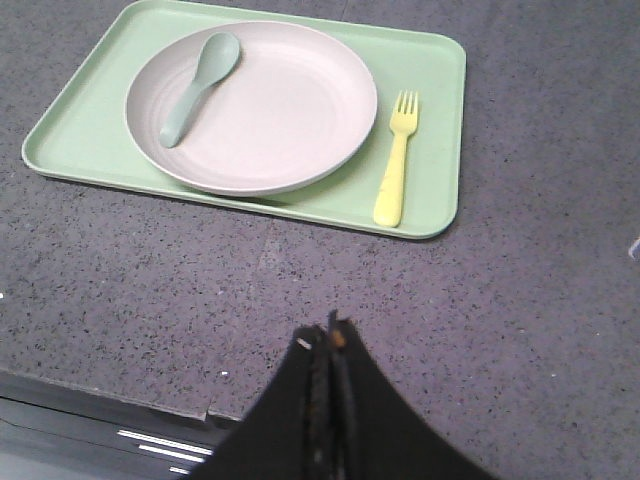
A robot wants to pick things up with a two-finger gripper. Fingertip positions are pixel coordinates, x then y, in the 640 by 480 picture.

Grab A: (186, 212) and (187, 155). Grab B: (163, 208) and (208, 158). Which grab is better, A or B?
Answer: B

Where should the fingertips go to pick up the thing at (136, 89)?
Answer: [[167, 206], [196, 155]]

